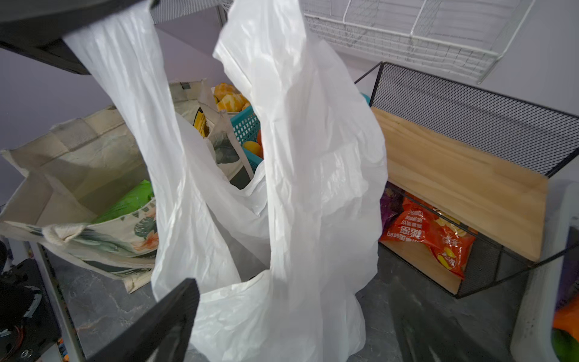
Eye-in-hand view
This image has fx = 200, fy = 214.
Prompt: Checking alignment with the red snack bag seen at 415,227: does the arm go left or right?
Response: right

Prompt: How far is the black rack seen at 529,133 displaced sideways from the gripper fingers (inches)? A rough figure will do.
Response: 14 right

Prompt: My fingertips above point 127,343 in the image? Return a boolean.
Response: True

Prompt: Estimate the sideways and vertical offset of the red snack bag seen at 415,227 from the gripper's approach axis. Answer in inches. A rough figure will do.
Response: 9 right / 6 down

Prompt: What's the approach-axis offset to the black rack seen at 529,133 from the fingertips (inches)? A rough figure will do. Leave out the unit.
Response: 9

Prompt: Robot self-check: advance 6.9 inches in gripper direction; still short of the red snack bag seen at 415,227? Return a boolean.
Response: True

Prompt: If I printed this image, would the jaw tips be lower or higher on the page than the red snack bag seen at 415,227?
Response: Lower

